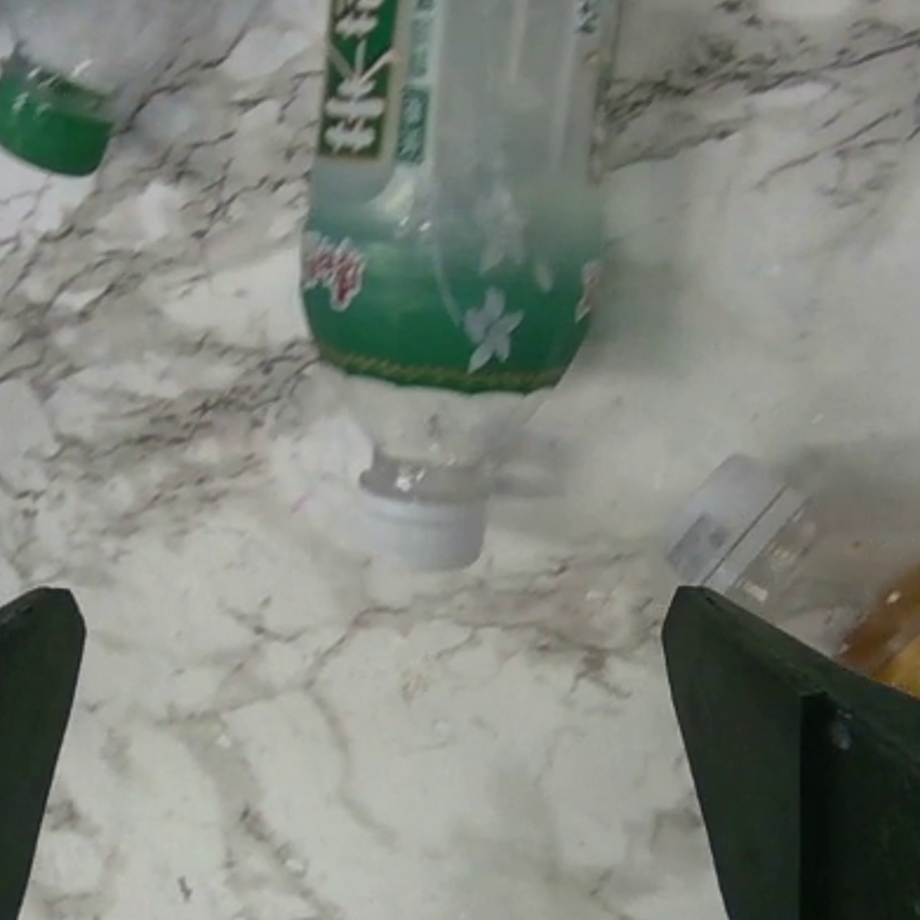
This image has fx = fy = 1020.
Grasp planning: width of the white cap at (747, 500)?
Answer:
1.6 cm
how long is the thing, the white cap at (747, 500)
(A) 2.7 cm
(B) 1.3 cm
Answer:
(A)
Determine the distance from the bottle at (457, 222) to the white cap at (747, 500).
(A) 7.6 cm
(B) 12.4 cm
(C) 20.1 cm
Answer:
(A)
